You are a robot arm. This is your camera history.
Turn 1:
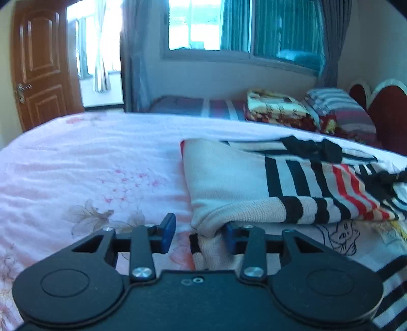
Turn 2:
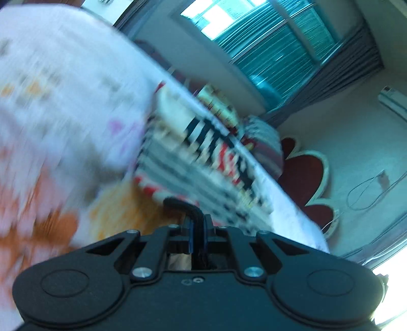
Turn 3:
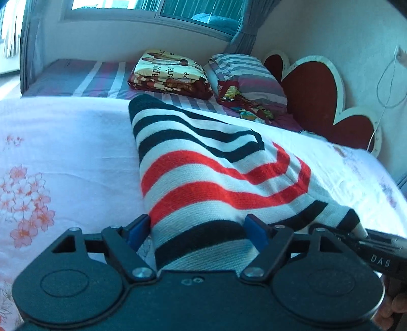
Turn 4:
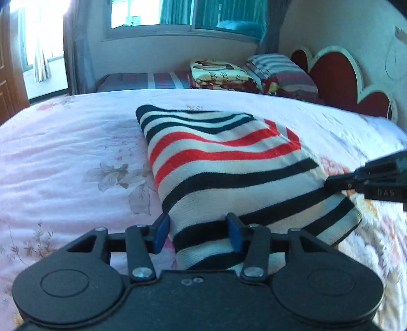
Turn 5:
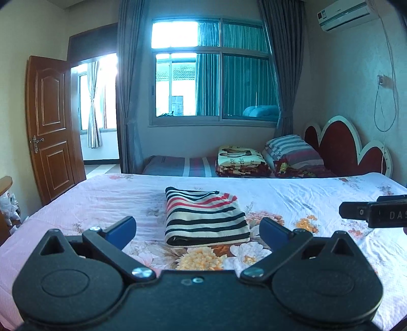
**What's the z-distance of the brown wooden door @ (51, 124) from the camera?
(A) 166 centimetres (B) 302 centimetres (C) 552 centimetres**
A

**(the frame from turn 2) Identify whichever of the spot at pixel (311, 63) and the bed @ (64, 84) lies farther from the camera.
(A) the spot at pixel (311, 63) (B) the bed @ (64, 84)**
A

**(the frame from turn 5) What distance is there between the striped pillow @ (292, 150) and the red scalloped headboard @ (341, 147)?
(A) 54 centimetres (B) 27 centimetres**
A

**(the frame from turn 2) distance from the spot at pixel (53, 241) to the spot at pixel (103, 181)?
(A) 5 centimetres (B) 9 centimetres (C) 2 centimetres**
B

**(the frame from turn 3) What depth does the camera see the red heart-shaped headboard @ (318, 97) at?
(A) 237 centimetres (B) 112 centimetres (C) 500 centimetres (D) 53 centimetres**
B

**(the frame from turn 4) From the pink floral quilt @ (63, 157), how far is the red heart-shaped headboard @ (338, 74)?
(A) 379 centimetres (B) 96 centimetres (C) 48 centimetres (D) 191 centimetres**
D

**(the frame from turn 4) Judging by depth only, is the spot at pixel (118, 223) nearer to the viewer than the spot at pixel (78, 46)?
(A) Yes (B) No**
A

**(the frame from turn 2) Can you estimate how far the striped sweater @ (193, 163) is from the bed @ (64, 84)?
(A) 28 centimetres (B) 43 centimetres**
A

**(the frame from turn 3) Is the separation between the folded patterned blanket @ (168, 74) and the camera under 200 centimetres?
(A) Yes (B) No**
A

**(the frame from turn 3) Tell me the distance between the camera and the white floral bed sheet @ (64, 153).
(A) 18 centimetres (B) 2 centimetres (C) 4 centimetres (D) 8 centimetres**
A

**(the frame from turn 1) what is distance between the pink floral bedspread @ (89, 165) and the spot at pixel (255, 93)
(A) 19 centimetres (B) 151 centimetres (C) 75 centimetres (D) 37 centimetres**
B

